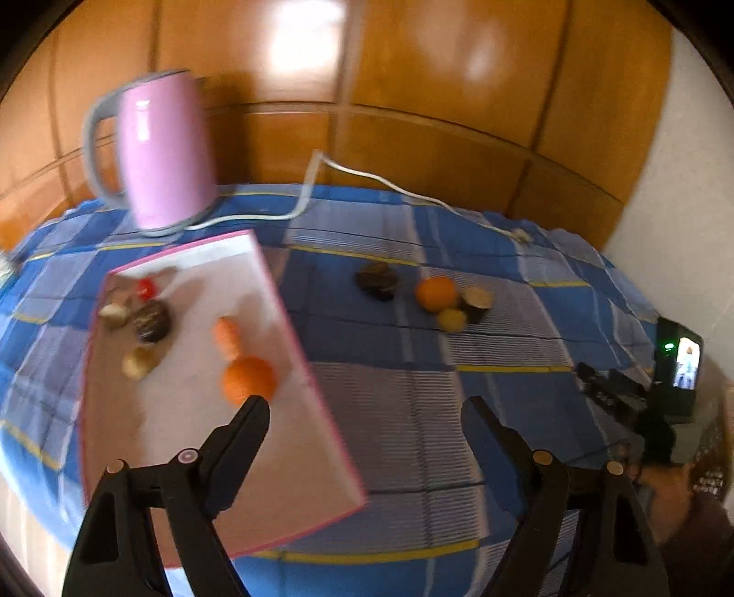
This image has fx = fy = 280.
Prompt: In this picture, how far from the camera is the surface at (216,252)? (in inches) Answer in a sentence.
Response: The surface at (216,252) has a depth from the camera of 11.1 inches.

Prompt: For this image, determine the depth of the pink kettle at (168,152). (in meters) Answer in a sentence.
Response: The estimated depth of the pink kettle at (168,152) from the camera is 0.248 meters.

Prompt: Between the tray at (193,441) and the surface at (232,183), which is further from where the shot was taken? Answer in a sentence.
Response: Between the surface at (232,183) and the tray at (193,441), the one lying at greater depth is the surface at (232,183).

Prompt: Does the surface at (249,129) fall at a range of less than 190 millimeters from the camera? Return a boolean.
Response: false

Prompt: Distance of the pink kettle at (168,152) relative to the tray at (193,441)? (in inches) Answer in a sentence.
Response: The 3D distance between the tray at (193,441) and the pink kettle at (168,152) comes to 13.4 inches.

